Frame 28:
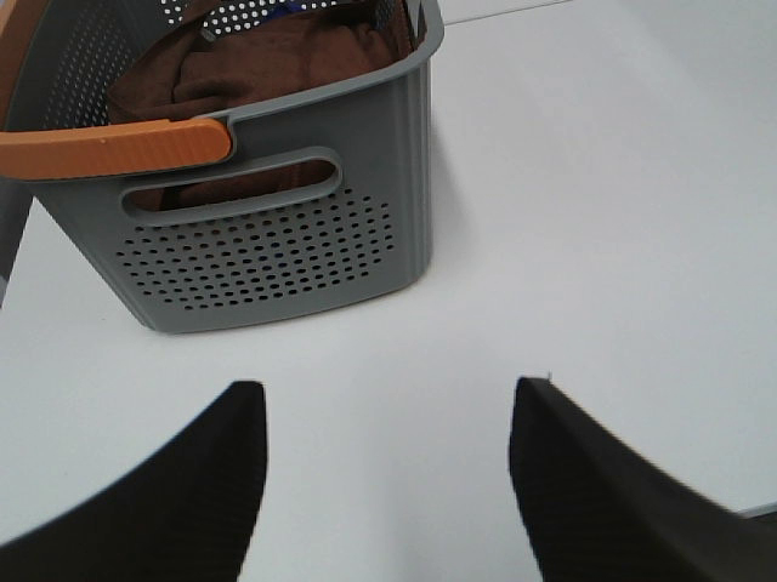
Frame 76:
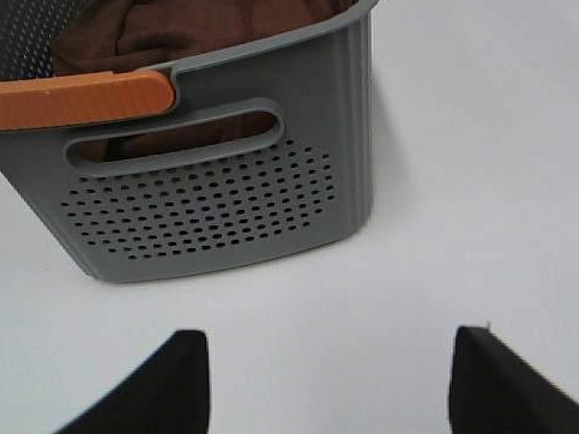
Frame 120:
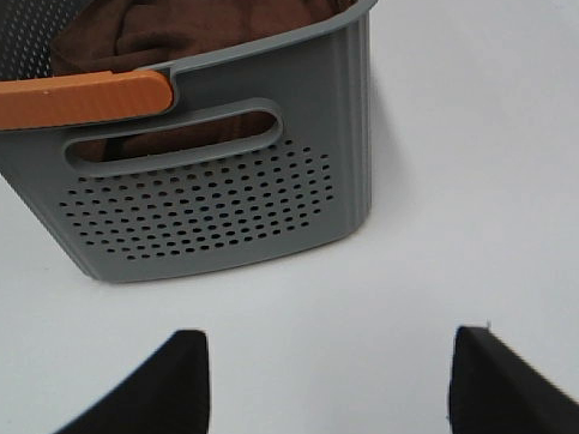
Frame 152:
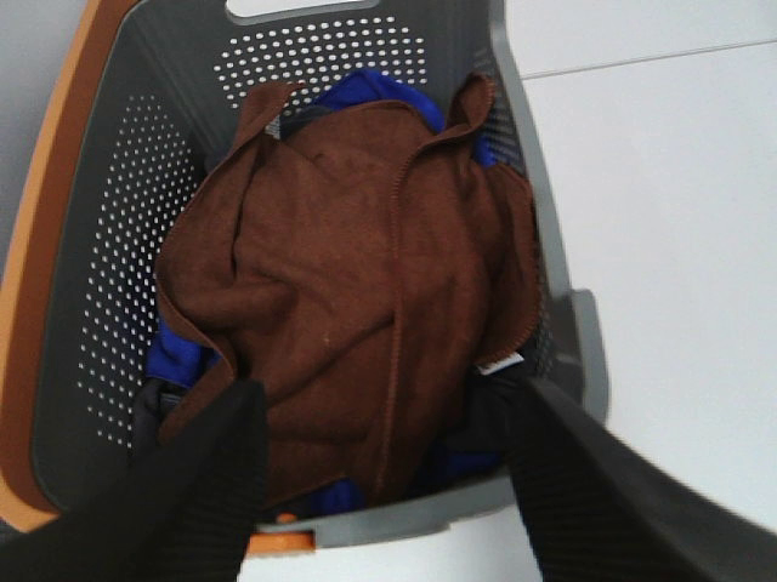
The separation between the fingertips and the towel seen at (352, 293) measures 21.7 cm.
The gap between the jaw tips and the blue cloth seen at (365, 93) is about 42.1 cm.
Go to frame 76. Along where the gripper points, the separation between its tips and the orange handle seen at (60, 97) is 19.1 cm.
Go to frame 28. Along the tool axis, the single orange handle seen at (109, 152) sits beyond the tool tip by 19.3 cm.
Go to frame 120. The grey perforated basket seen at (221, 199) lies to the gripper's left.
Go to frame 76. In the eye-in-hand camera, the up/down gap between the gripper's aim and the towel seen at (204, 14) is 5.4 cm up.
